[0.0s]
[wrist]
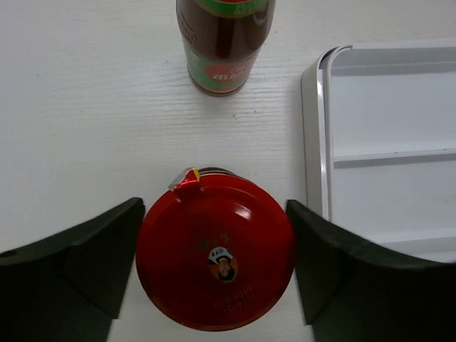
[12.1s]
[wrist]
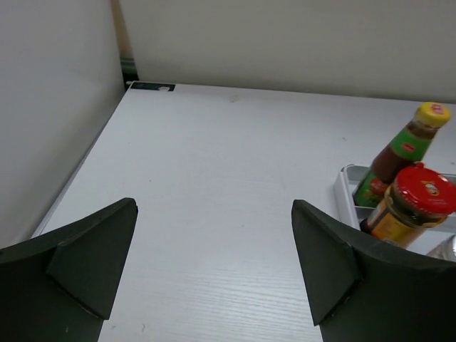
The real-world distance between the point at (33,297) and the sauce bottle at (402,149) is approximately 39.4 centimeters.
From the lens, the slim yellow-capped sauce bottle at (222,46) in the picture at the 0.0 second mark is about 14.5 centimeters away.
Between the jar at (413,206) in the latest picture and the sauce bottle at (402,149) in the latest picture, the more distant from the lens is the sauce bottle.
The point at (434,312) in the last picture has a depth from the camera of 5.1 centimeters.
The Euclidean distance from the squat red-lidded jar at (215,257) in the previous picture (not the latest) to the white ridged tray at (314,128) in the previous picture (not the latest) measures 14.8 centimeters.
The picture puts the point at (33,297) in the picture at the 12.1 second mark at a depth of 7.3 centimeters.
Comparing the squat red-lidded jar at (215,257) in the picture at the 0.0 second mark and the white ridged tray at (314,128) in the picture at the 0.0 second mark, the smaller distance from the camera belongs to the squat red-lidded jar.
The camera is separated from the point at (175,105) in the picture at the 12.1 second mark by 65.4 centimeters.
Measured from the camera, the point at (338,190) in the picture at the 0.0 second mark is 24.4 centimeters away.
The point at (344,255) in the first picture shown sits 7.6 centimeters from the camera.
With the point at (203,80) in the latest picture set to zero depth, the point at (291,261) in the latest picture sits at -33.5 centimeters.
